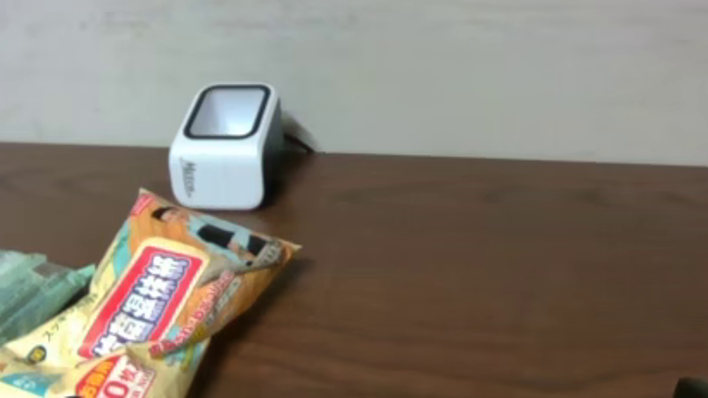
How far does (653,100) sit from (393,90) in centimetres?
25.4

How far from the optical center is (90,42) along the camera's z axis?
2.084 ft

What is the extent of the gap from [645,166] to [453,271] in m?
0.28

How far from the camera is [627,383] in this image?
1.008 feet

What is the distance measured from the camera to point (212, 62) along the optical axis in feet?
2.02

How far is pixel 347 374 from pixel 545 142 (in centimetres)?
35.9

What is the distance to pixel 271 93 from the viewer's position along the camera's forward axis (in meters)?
0.55

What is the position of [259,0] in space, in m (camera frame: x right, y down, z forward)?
(-0.094, -0.197, 0.574)

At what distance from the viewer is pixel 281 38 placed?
0.59 metres

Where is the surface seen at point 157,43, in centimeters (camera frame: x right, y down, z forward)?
(-21.1, -16.6, 61.9)

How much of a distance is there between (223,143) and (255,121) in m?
0.04

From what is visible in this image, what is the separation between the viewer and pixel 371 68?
0.58 meters

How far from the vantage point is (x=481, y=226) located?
0.47 metres

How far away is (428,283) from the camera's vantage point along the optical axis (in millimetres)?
404

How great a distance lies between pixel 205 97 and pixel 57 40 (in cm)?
22.0

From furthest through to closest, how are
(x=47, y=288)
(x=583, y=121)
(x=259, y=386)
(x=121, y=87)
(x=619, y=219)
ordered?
(x=121, y=87) > (x=583, y=121) > (x=619, y=219) > (x=47, y=288) > (x=259, y=386)

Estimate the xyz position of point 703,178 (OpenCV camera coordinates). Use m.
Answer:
(0.337, -0.020, 0.528)

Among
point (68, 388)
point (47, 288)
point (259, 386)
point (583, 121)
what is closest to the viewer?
point (68, 388)

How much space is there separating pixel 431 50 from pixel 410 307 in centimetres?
28.6

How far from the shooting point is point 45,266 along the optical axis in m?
0.40

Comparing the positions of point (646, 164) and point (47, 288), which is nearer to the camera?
point (47, 288)

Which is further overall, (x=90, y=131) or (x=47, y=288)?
(x=90, y=131)
